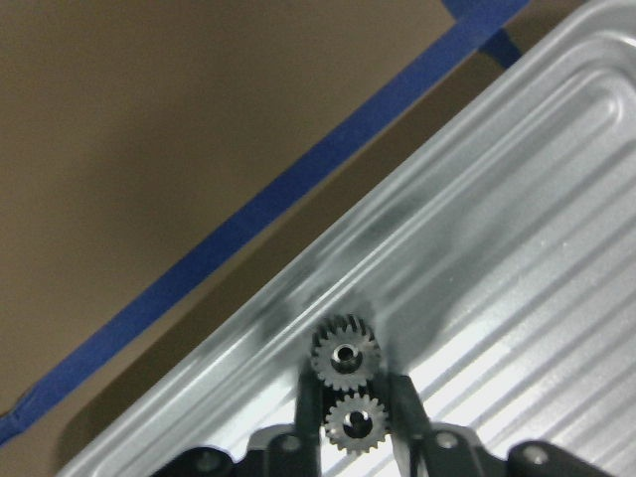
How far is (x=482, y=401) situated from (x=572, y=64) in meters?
0.112

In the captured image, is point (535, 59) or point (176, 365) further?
point (176, 365)

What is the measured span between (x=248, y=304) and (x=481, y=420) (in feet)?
0.289

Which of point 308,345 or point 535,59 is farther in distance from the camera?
point 308,345

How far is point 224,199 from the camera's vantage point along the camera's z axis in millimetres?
149

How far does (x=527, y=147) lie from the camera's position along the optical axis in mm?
145

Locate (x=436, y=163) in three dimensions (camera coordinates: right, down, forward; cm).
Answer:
(3.6, -2.3, 14.3)

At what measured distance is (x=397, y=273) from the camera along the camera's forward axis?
150mm

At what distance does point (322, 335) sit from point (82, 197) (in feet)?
0.291

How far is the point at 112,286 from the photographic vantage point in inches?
5.98

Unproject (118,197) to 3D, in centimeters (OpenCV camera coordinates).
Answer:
(-6.5, -1.3, 14.8)

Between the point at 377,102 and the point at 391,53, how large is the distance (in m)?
0.016

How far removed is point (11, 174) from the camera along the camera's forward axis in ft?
0.483

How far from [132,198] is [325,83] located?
71mm

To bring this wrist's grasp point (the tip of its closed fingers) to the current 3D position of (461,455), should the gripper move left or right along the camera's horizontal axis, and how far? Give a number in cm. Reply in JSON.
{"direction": "right", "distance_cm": 2.1}

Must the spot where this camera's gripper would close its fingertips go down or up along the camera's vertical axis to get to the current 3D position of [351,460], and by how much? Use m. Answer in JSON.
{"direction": "down", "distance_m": 0.019}

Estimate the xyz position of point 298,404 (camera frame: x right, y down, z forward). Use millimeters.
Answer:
(-6, 50, 138)

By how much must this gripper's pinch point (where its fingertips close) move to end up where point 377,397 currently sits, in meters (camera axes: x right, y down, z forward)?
(0.007, -0.007, -0.011)

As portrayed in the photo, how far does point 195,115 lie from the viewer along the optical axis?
145mm

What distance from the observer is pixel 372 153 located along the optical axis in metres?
0.147

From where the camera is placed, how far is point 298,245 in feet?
0.494

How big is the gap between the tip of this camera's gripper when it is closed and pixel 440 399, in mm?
29

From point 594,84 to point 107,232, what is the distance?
161 mm

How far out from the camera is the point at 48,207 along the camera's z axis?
5.85 inches
